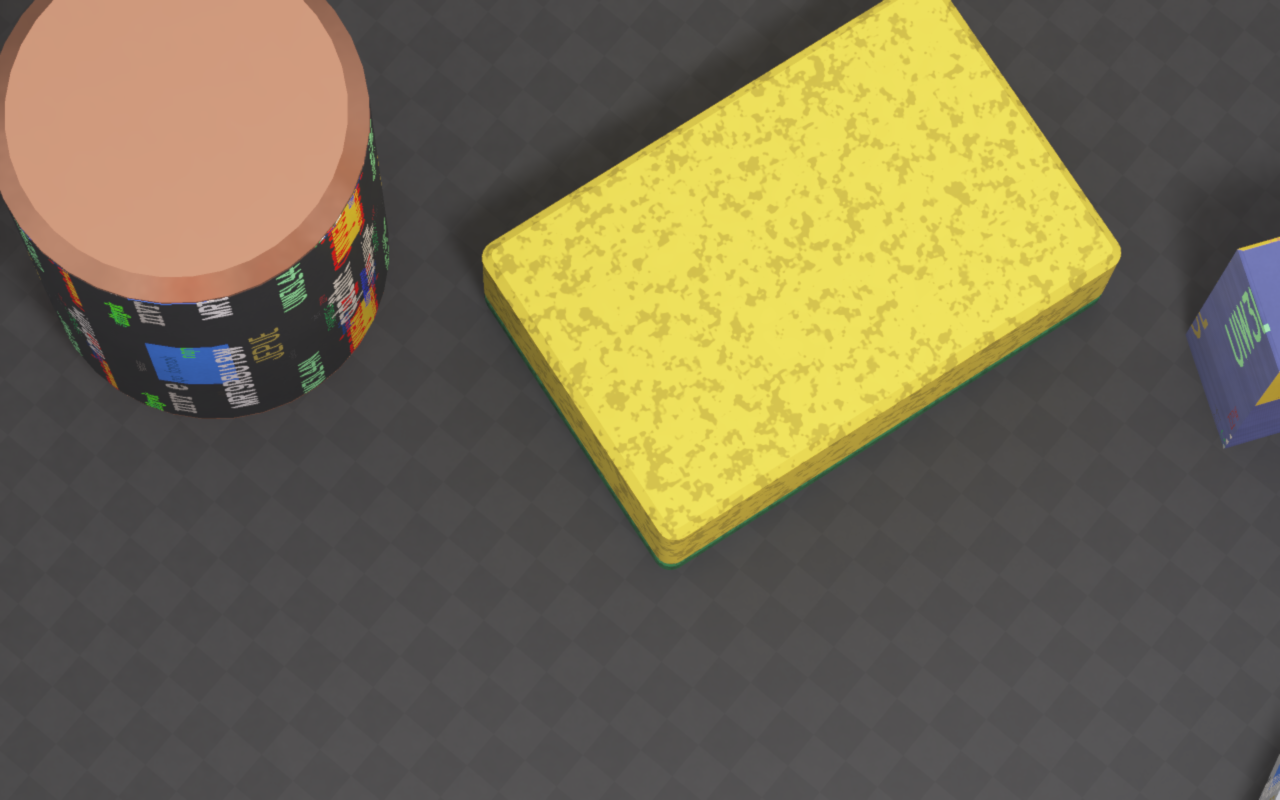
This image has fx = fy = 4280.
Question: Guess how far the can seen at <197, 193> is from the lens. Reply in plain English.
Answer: It's roughly 82.0 centimeters from the lens.

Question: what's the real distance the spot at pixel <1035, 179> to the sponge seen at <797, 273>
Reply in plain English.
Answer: Just about 5.4 centimeters.

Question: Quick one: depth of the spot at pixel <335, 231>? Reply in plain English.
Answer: About 82.9 centimeters.

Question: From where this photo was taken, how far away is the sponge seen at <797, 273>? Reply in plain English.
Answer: Estimated at 89.5 centimeters.

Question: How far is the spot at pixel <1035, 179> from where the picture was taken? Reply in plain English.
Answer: Close to 90.1 centimeters.

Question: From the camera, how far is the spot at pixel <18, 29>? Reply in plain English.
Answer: Roughly 82.9 centimeters from the viewpoint.

